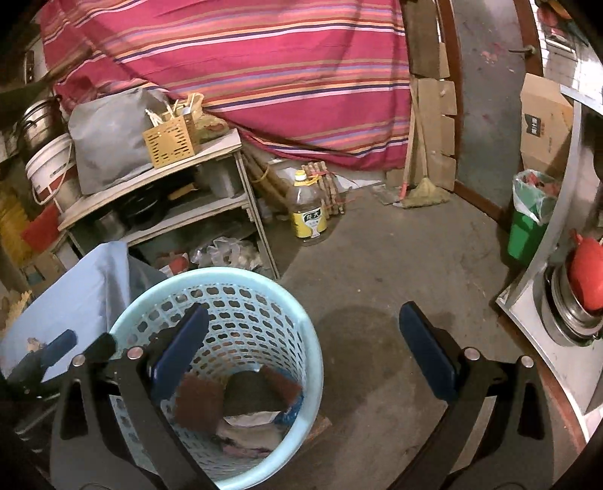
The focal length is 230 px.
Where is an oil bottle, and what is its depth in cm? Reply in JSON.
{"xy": [304, 198], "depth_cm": 99.3}
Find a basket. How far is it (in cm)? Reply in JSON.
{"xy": [170, 140], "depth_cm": 57.5}
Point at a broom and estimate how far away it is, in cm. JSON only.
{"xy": [426, 194], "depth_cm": 119.5}
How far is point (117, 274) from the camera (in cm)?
36.5
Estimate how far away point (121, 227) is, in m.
0.735
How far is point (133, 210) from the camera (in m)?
0.697
